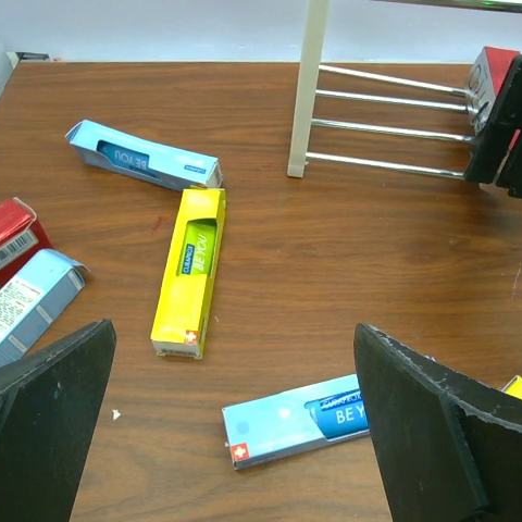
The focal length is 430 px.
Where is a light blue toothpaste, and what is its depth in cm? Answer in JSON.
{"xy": [309, 419], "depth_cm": 29.1}
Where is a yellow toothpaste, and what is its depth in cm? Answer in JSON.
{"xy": [189, 272], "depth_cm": 36.0}
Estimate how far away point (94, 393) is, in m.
0.129
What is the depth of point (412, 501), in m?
0.096
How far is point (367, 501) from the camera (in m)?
0.292
